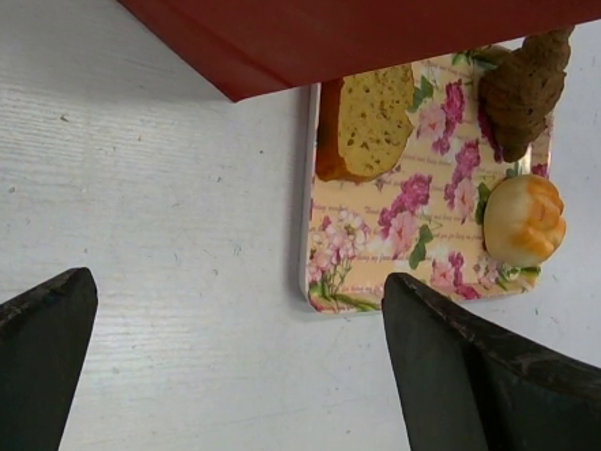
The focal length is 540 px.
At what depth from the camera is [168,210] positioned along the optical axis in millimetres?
298

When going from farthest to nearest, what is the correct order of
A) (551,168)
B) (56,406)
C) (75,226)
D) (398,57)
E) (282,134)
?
(551,168) → (282,134) → (75,226) → (398,57) → (56,406)

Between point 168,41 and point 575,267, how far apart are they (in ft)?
1.720

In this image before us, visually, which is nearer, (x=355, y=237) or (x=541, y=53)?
(x=355, y=237)

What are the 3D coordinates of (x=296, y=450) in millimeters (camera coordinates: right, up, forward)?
(-3, -158, 376)

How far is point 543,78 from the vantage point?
17.07 inches

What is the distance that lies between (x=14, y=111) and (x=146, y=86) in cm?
7.0

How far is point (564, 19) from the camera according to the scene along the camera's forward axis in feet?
0.551

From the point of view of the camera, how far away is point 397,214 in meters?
0.414

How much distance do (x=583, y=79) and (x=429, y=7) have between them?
19.47 inches

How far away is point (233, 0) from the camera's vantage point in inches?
8.57

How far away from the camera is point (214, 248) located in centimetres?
31.9

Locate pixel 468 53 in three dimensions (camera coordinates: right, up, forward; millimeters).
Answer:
(137, 141, 449)

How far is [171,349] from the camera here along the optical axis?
30.7 cm

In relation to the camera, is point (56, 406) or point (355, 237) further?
point (355, 237)

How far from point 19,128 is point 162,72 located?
0.082 meters

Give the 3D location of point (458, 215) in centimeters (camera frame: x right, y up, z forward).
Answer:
(13.2, 0.8, 46.4)

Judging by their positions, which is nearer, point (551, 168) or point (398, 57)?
point (398, 57)

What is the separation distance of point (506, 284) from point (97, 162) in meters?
0.395

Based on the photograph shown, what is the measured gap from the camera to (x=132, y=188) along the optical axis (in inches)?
11.14

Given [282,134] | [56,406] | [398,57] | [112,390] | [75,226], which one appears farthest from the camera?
[282,134]

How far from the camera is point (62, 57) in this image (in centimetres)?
25.4
